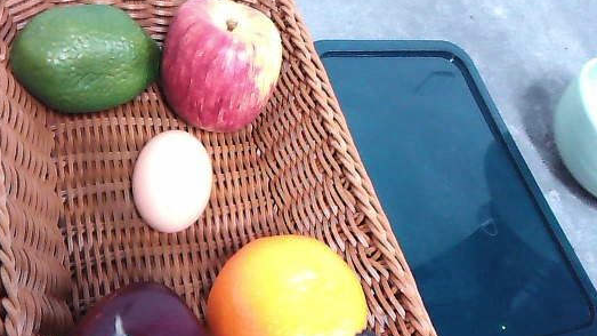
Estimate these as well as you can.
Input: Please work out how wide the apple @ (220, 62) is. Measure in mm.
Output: Somewhere near 68 mm.
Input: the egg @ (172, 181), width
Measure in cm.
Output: About 4.2 cm.
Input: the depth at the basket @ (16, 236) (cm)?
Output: It's roughly 22.7 cm from the lens.
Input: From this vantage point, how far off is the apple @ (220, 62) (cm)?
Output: Roughly 28.3 cm.
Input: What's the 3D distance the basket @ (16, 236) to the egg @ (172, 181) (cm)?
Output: Around 8.1 cm, point to point.
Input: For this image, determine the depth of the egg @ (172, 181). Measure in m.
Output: Estimated at 0.271 m.
